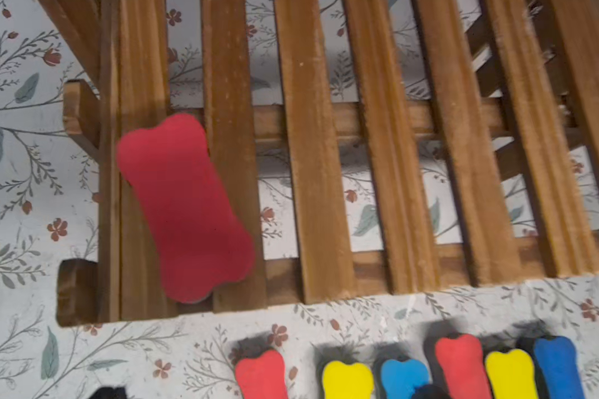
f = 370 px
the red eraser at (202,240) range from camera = 14.7 centimeters
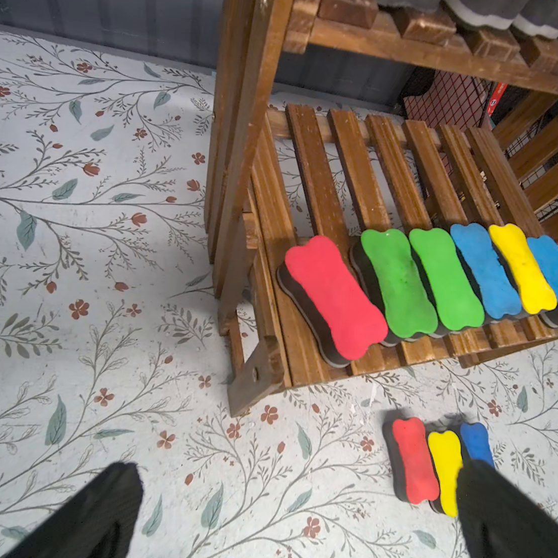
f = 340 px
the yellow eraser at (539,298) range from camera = 24.9 centimeters
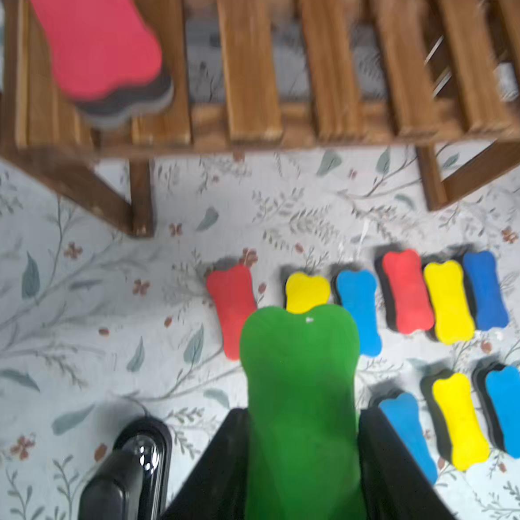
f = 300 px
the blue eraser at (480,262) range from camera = 28.5 centimeters
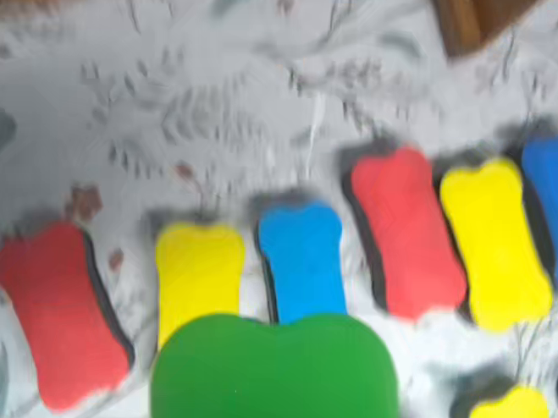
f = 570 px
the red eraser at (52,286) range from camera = 23.5 centimeters
